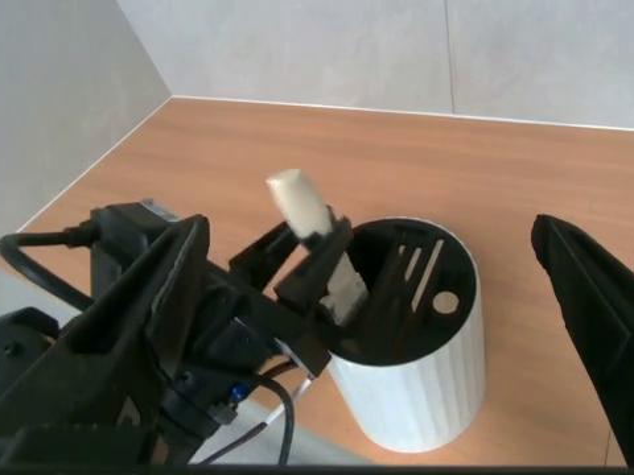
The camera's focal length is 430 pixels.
Query: Which of the spot at pixel (527, 189) or the spot at pixel (542, 384) is the shorter distance from the camera?
Result: The spot at pixel (542, 384)
Query: Tell me which of the spot at pixel (123, 145) and the spot at pixel (382, 403) sits nearer to the lens.
Result: The spot at pixel (382, 403)
Query: Quick sanity check: the spot at pixel (108, 176) more than 3000 millimeters out from the camera?
Result: No
Query: How far is the spot at pixel (382, 403) located from the spot at pixel (580, 418) (mm)?
Result: Roughly 222 millimeters
Query: Determine whether the spot at pixel (580, 418) is positioned at a distance of less than 790 millimeters from the camera.
Result: Yes
Query: Report the depth value at the spot at pixel (418, 436). [mm]
Result: Roughly 402 millimeters
